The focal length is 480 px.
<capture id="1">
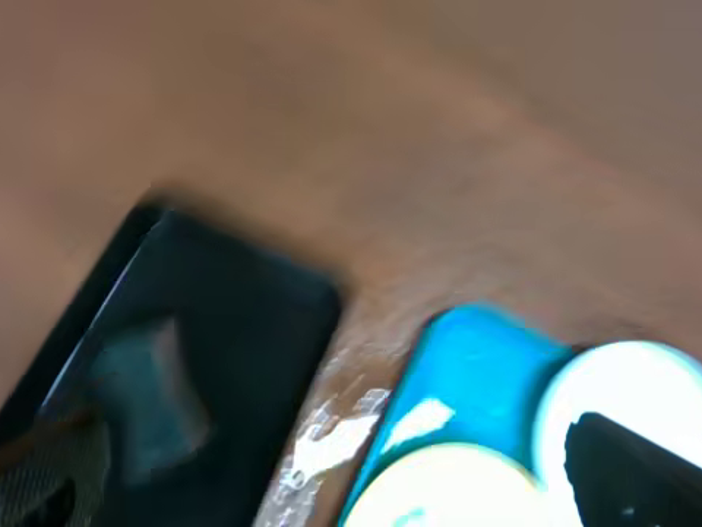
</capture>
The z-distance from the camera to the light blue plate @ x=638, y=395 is 0.434 m.
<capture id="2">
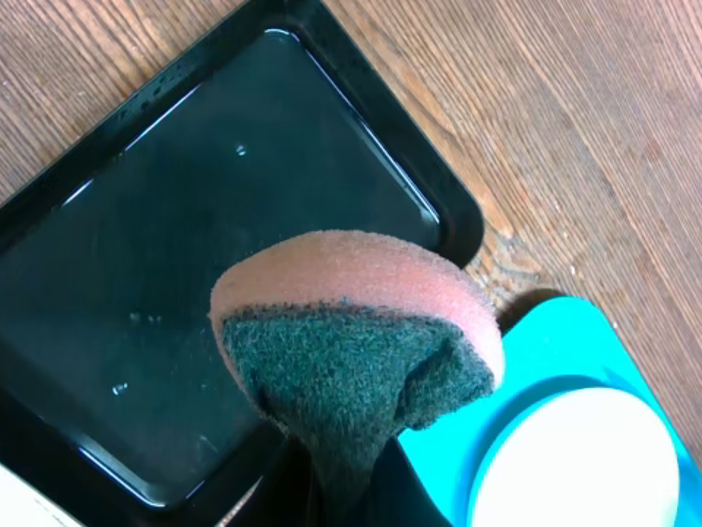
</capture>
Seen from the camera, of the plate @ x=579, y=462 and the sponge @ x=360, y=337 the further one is the plate.
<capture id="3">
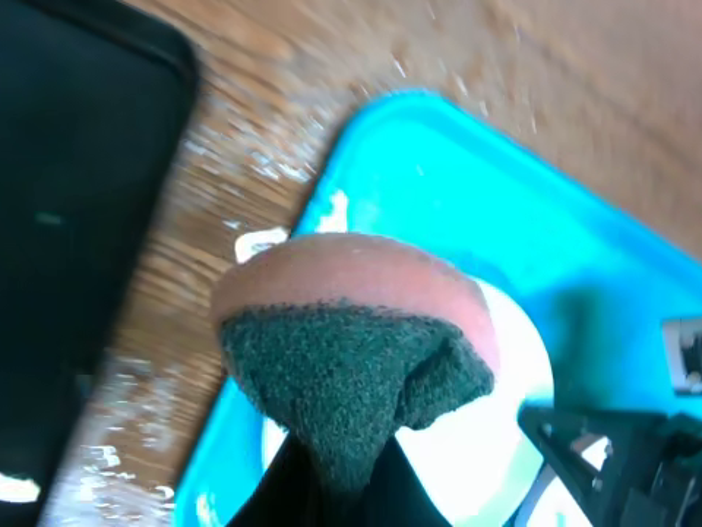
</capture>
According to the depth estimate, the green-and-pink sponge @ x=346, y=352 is 0.072 m from the camera.
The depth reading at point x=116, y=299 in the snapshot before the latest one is 0.262 m.
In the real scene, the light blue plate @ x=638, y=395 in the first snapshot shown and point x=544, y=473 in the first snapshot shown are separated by 0.123 m, point to point.
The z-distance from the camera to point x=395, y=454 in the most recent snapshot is 0.073 m.
